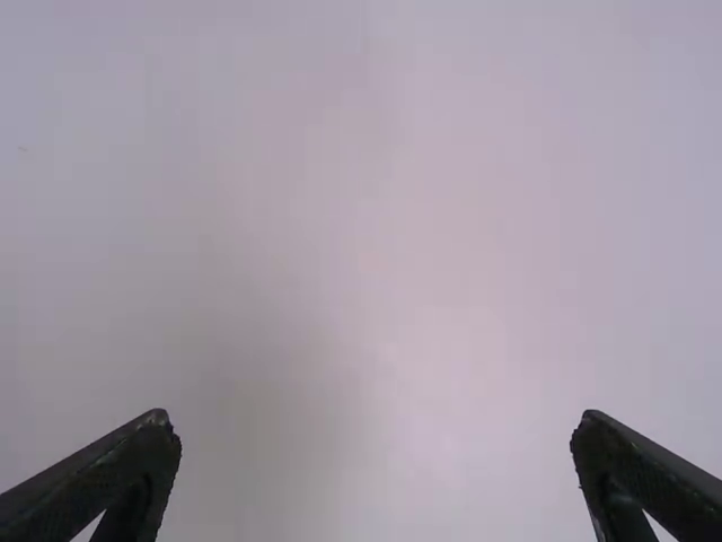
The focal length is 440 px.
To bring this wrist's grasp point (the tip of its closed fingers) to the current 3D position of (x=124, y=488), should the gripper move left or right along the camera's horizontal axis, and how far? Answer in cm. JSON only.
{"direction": "left", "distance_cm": 4.3}

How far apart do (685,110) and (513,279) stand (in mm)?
183

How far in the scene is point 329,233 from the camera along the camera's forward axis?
242 millimetres

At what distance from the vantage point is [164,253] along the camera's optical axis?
0.737ft

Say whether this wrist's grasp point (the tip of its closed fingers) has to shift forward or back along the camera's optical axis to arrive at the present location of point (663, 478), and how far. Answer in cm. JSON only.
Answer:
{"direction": "back", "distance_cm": 2.8}

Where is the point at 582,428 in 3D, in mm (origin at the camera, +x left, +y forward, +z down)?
(-45, 92, 32)

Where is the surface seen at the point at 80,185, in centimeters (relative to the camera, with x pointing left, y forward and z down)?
(14.9, 22.4, -4.6)

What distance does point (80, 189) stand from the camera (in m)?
0.224

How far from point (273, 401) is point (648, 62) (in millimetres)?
330

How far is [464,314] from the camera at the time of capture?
246 millimetres

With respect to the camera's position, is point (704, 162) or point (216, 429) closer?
point (216, 429)

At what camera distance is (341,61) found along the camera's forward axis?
262 millimetres

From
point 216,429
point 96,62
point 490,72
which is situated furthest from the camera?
point 490,72

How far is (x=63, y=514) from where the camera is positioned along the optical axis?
6.1 centimetres

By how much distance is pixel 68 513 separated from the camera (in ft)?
0.205

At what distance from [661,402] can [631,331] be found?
0.146ft

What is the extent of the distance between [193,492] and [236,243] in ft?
0.404

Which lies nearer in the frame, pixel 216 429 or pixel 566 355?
pixel 216 429

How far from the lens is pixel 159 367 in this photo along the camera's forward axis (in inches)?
8.44

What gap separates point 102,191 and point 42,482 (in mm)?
200

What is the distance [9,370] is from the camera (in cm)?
20.3

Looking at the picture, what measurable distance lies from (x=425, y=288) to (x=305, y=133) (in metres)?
0.111

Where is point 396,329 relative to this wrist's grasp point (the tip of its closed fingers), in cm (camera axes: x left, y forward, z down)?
(-1.3, 14.3, -0.5)

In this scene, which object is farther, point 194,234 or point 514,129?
point 514,129

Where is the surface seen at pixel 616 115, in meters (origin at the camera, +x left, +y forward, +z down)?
(-0.163, 0.289, -0.106)

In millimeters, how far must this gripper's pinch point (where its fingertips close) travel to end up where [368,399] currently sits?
137

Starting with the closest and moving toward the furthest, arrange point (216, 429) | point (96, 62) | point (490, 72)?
point (216, 429) < point (96, 62) < point (490, 72)
